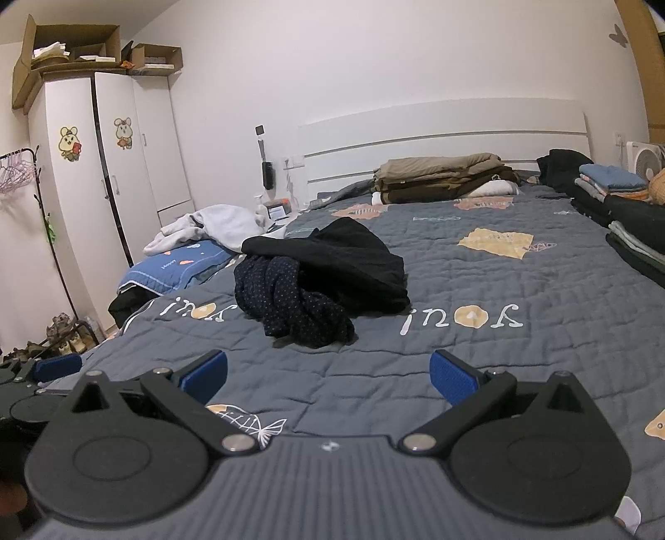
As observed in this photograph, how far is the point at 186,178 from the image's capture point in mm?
2255

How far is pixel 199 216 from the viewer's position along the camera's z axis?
1.16m

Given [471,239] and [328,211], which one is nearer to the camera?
[471,239]

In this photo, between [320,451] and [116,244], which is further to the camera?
[116,244]

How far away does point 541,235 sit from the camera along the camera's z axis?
0.71 m

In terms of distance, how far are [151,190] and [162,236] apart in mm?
1096

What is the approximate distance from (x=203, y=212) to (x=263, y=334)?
853mm

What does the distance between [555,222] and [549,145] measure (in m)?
0.83

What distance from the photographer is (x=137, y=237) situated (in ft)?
6.03

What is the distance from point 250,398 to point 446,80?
69.02 inches

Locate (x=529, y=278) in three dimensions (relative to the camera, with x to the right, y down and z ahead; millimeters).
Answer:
(394, 0, 518)

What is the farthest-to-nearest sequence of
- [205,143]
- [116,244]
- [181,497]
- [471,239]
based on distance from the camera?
1. [205,143]
2. [116,244]
3. [471,239]
4. [181,497]

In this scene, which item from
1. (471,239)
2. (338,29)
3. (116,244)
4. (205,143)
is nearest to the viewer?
(471,239)

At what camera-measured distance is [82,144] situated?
4.461 ft

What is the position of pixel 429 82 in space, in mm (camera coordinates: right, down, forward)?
(558, -1084, 1400)

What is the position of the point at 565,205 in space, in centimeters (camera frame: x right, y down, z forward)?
(92.8, -28.6, 92.6)

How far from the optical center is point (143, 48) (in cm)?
146.5

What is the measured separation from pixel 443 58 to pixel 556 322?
1611mm

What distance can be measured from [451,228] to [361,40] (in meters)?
1.37

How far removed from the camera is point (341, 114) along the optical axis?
166.5 centimetres

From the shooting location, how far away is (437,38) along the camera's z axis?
1262 millimetres

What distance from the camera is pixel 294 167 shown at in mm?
1927
